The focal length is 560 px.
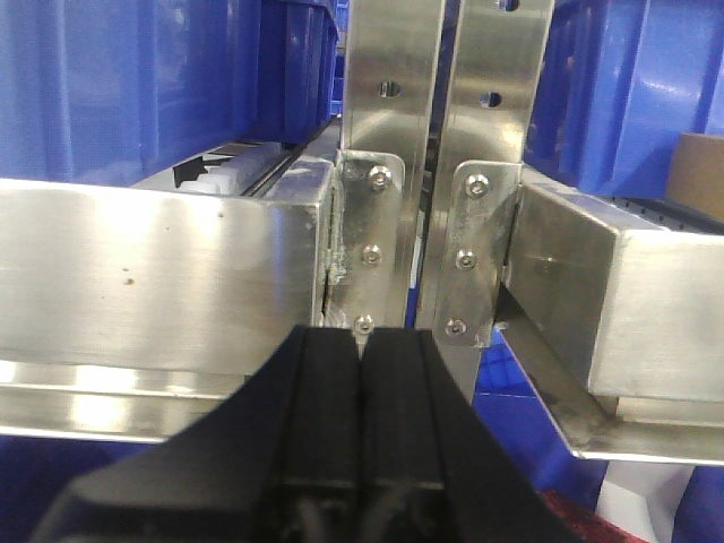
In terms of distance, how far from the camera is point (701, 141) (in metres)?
0.430

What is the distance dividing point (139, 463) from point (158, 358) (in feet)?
0.487

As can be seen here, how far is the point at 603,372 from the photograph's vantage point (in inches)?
8.73

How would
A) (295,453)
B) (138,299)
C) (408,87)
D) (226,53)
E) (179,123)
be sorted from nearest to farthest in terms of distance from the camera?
1. (295,453)
2. (138,299)
3. (408,87)
4. (179,123)
5. (226,53)

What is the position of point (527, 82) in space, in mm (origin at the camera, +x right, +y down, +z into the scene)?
(102, -94, 322)

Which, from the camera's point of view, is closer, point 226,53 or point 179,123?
point 179,123

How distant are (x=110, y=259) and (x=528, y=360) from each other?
235 millimetres

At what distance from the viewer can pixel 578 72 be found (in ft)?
1.596

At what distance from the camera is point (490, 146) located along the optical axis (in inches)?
13.04

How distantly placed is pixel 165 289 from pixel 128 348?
0.028 meters

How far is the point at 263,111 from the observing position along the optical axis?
0.620 m

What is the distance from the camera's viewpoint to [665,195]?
1.539ft

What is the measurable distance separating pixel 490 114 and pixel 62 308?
0.808 feet

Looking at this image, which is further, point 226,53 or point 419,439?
point 226,53

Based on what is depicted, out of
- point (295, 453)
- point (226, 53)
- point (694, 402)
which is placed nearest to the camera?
point (295, 453)

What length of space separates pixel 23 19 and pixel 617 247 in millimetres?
230

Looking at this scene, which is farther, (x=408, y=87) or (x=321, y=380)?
(x=408, y=87)

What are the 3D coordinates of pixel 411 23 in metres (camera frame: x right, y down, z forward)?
(0.032, -0.116, 0.291)

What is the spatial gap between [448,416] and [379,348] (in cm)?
2.2

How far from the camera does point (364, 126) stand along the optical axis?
0.307m

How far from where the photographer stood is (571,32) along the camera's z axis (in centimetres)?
50.0

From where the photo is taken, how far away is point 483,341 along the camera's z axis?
379 millimetres

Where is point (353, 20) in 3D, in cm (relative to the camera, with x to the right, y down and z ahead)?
(0.2, -11.6, 28.9)
